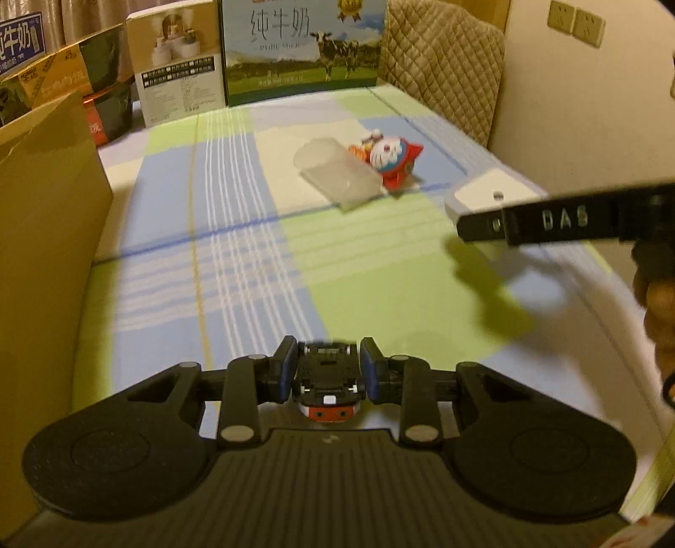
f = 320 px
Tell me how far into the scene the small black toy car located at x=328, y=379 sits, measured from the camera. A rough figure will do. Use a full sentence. The photo places the small black toy car located at x=328, y=379 at a depth of 0.13 m.
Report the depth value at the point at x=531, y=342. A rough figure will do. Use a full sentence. In camera coordinates, the point at x=531, y=342 has a depth of 0.19 m.
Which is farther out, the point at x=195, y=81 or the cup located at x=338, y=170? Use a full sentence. In this photo, of the point at x=195, y=81 and the cup located at x=338, y=170, the more distant one is the point at x=195, y=81.
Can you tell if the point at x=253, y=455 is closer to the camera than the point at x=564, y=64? Yes.
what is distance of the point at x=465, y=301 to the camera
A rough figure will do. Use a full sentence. The camera is separated from the point at x=465, y=301 by 0.21 m.
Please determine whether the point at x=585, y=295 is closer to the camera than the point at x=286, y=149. Yes.
